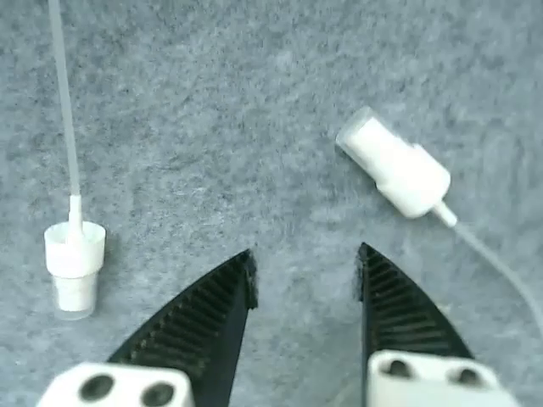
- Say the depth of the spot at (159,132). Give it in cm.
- 15.9cm
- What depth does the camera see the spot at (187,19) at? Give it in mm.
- 145mm
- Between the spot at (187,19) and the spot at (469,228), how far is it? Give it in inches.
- 5.6in
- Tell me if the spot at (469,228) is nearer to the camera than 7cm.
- no
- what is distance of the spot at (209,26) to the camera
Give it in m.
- 0.145m
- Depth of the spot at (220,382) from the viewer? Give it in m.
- 0.095m
